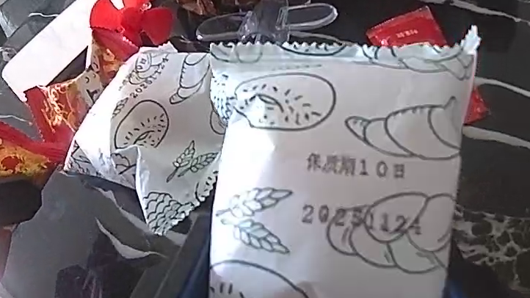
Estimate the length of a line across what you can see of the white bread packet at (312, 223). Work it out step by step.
Actual span ~ 5.3 cm
Opposite edges: (210, 224), (452, 223)
Span in the image = sqrt((452 - 210)**2 + (224 - 223)**2) = 242 px
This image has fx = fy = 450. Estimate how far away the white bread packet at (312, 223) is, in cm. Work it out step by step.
Depth = focal length * actual span / span in the image = 450 * 5.3 / 242 = 9.9 cm
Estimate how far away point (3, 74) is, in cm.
28.7
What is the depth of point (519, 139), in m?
0.192
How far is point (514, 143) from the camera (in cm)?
19.1
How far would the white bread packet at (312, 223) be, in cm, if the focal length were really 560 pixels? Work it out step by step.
Depth = focal length * actual span / span in the image = 560 * 5.3 / 242 = 12.3 cm
